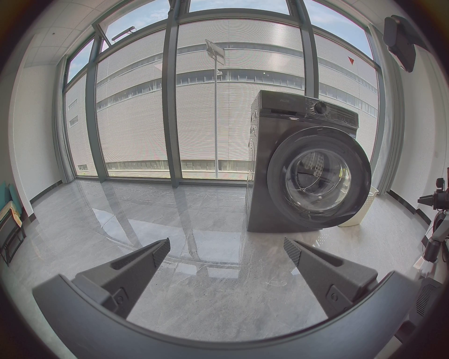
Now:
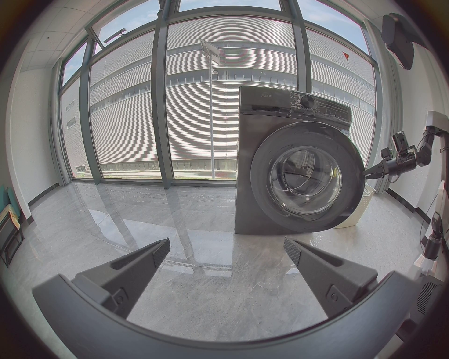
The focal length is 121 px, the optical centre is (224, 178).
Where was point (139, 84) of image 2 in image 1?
[143, 83]
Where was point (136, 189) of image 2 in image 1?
[141, 188]
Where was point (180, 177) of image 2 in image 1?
[187, 176]
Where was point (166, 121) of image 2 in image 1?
[176, 120]
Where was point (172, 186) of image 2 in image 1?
[180, 185]
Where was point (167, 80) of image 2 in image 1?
[175, 79]
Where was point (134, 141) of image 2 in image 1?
[139, 140]
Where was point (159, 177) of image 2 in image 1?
[167, 176]
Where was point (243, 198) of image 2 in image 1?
[258, 197]
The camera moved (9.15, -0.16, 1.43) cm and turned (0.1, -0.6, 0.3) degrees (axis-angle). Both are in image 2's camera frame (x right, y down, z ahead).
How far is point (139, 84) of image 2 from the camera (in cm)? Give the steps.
Match in image 1: (143, 83)
Lens distortion: too large to triangulate
Depth by eye ≈ 97.8 cm
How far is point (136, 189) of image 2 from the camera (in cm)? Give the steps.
Match in image 1: (141, 188)
Lens distortion: too large to triangulate
Depth by eye ≈ 134.3 cm
